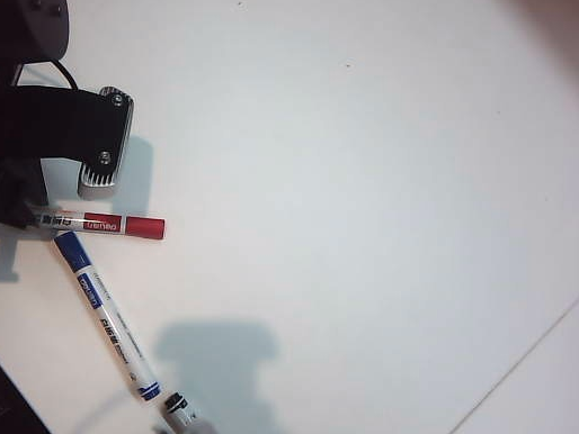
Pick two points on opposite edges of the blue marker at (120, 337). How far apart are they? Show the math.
Real size ≈ 14.3 cm
Edge pixels: (63, 234), (154, 397)
Apparent size = √((154 − 63)² + (397 − 234)²) = 187 px
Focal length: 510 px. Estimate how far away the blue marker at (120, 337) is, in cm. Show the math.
Distance from the camera = focal length × real size / apparent size = 510 × 14.3 / 187 = 39.0 cm
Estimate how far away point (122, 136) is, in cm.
31.0
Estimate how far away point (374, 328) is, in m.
0.44
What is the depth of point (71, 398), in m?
0.39
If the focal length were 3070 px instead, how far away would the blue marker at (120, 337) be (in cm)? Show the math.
Distance from the camera = focal length × real size / apparent size = 3070 × 14.3 / 187 = 234.8 cm
